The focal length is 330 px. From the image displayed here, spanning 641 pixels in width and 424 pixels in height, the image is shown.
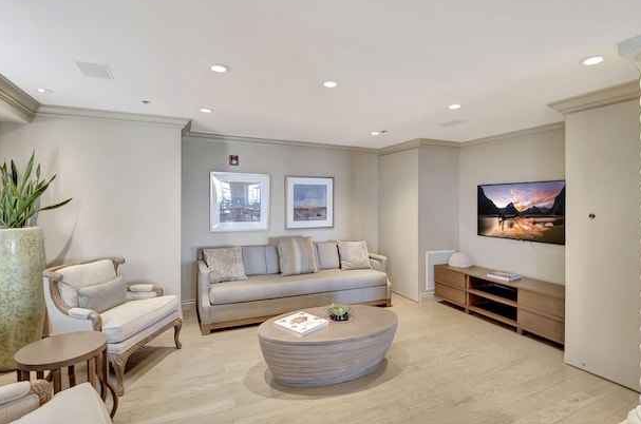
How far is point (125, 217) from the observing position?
3525mm

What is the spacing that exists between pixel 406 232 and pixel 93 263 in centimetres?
400

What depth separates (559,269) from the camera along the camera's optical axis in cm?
381

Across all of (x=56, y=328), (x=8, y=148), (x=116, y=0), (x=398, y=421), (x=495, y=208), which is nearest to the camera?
(x=116, y=0)

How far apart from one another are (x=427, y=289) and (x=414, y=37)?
3896mm

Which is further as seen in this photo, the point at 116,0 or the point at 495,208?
the point at 495,208

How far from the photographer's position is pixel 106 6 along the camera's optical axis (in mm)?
1571

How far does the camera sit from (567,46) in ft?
6.52

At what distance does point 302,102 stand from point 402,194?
8.57ft

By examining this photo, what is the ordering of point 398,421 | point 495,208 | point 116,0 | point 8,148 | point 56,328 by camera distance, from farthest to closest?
point 495,208, point 8,148, point 56,328, point 398,421, point 116,0

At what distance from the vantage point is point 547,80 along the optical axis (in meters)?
2.51

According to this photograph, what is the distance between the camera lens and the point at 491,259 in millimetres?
4619

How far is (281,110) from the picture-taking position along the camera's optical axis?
3.29 metres

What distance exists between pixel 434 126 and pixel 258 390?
11.2 ft

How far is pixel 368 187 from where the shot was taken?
5.63 m

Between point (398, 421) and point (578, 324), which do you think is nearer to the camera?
point (398, 421)

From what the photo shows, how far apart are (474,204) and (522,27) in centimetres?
343

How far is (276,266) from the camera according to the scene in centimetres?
460

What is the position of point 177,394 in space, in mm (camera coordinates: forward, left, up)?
(2497, 1096, -1405)

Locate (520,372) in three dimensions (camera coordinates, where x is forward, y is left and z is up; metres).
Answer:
(2.87, -1.74, -1.40)

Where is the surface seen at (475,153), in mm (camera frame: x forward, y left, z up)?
(4841, -2297, 871)

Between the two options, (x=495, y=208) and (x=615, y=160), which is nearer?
(x=615, y=160)

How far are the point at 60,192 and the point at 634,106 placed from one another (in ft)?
17.0
